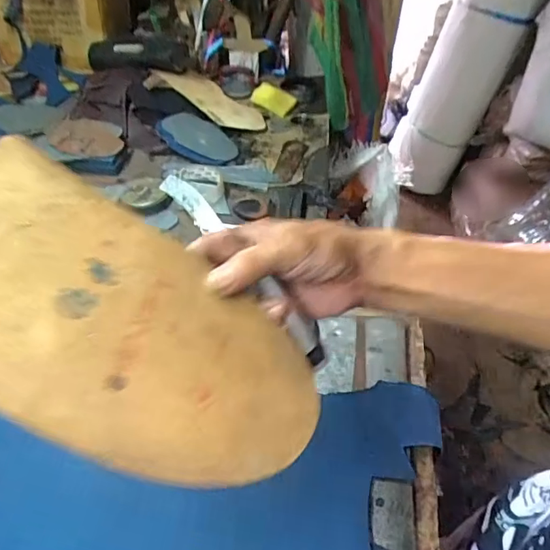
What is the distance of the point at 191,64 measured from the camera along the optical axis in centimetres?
101.5

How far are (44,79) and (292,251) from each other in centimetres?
95.1

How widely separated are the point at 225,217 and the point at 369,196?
59.1 centimetres

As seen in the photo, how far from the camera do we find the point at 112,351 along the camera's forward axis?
28.4 cm

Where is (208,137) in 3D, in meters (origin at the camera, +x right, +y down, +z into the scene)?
(-0.122, -0.254, 0.933)

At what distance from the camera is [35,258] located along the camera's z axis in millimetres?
292

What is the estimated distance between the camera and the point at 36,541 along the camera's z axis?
40.7 centimetres

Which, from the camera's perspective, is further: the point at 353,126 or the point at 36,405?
the point at 353,126

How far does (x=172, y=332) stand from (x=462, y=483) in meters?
1.275

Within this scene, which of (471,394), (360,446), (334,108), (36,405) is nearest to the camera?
(36,405)

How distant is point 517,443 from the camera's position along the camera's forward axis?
4.862 feet

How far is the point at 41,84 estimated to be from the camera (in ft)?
3.444

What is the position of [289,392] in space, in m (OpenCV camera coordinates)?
(0.009, 0.074, 0.317)

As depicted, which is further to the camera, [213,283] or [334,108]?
[334,108]

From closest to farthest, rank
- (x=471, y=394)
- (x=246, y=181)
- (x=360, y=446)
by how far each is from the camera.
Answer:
(x=360, y=446) → (x=246, y=181) → (x=471, y=394)

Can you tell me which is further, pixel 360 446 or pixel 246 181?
pixel 246 181

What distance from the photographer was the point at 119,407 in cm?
27.0

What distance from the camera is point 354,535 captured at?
0.423 metres

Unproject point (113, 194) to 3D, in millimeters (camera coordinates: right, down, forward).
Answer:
(-249, -124, 776)

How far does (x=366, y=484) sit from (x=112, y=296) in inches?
11.41

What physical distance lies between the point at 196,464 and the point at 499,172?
6.019 ft

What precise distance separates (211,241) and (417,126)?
203.8 cm

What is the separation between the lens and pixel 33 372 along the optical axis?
10.34 inches
